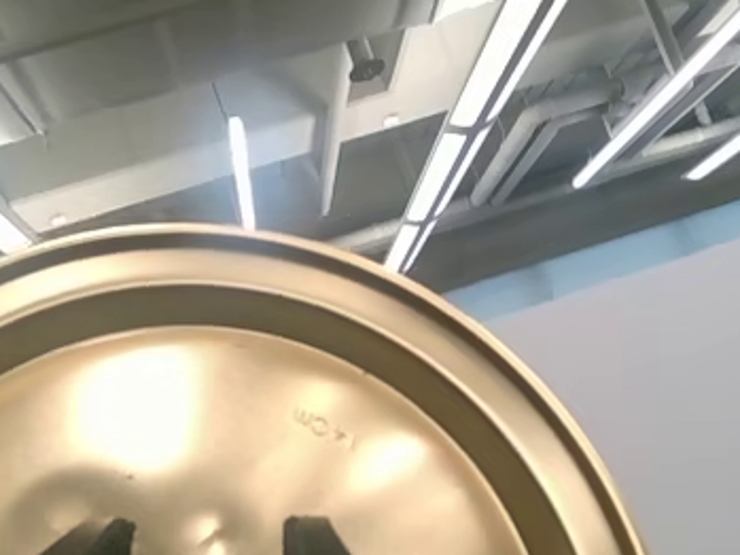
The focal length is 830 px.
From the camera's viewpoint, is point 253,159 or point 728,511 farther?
point 253,159

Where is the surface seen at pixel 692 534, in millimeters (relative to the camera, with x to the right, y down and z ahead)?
(205, 165, 531)

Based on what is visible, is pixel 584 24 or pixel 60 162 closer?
pixel 60 162

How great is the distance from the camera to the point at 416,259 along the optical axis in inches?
219.83

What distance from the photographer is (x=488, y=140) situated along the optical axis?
16.808 feet

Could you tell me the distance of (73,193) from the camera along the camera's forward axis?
4199 mm

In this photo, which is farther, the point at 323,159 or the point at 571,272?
the point at 571,272

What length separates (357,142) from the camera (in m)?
5.20

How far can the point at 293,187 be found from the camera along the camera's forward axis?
5090 millimetres

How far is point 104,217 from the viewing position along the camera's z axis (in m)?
4.58

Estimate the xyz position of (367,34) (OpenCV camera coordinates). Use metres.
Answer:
(-0.014, -0.791, 2.782)

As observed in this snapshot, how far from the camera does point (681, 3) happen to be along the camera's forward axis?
15.160 ft

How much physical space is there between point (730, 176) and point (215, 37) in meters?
4.49

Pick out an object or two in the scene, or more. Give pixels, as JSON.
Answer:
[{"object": "lid", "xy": [179, 456]}]

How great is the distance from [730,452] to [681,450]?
0.106 feet

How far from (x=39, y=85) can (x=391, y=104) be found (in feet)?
7.92

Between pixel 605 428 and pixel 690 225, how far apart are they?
221.76 inches

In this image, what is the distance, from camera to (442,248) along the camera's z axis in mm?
5622
